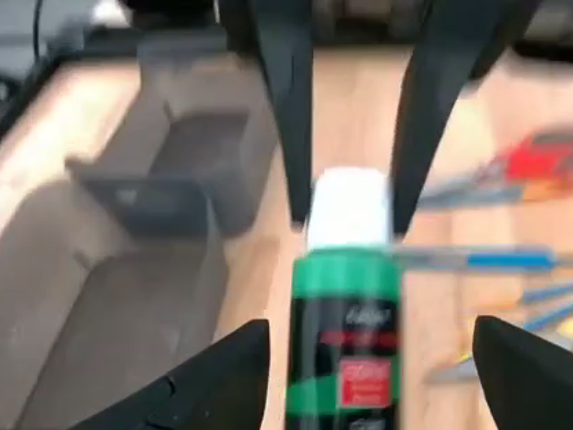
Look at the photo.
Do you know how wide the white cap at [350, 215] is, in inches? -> 0.9 in.
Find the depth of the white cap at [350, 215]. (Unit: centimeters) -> 12.5 cm.
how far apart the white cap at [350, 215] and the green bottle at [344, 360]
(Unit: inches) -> 1.6 in.
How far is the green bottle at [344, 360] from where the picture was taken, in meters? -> 0.110 m.
